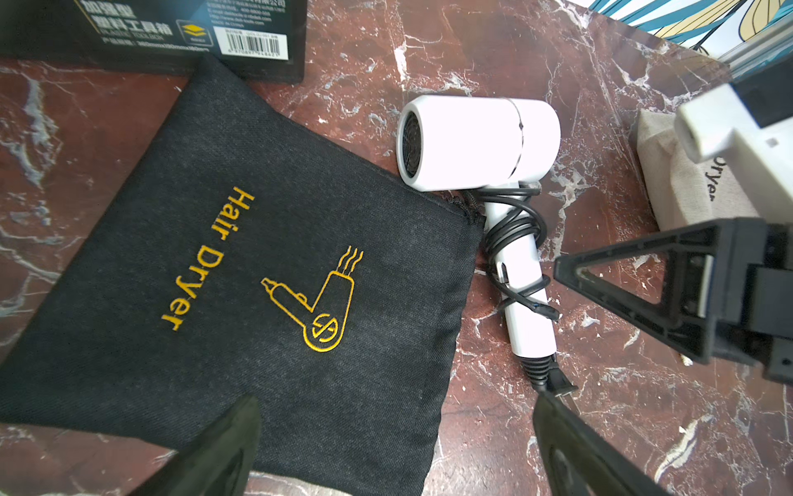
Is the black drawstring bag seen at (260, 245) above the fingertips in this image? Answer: Yes.
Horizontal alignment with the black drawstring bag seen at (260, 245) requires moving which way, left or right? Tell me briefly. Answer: Going by the photo, left.
